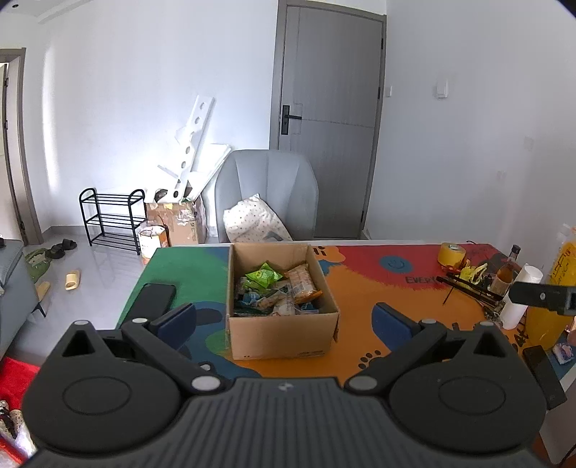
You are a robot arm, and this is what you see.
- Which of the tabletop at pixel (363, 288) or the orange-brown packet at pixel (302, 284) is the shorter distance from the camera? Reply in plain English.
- Between the tabletop at pixel (363, 288) and the orange-brown packet at pixel (302, 284), the one that comes first in depth is the orange-brown packet.
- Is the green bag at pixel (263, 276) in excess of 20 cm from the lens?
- Yes.
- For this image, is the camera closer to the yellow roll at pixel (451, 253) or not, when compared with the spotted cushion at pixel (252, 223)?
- Yes.
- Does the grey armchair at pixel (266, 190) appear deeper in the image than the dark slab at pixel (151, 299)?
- Yes.
